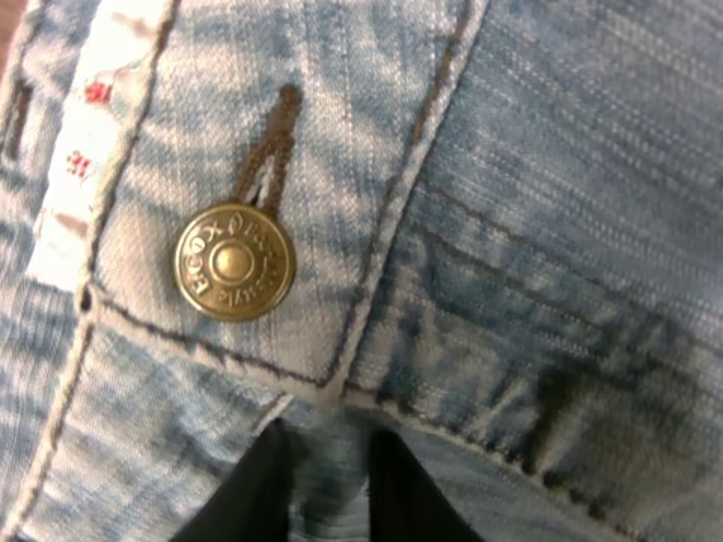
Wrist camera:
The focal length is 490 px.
How far is it from the jeans near x=544, y=310 over to the brass button near x=235, y=250? Answer: 2 inches.
